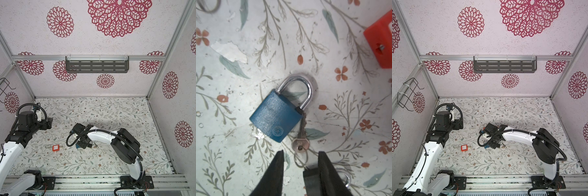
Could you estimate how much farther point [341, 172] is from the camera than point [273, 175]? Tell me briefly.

Point [341, 172] is farther from the camera than point [273, 175] by 0.054m.

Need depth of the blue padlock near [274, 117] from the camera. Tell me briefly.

In this image, the depth of the blue padlock near [274, 117] is roughly 0.100m.

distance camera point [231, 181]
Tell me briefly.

The z-distance from the camera to point [231, 181] is 0.135m.

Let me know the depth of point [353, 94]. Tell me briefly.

The camera sees point [353, 94] at a depth of 0.107m.

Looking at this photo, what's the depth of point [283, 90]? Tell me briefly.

The camera sees point [283, 90] at a depth of 0.110m.

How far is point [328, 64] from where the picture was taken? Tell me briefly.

In this image, the depth of point [328, 64] is roughly 0.103m.

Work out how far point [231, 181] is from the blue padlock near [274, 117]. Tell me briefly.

Going straight from point [231, 181] to the blue padlock near [274, 117] covers 0.098m.

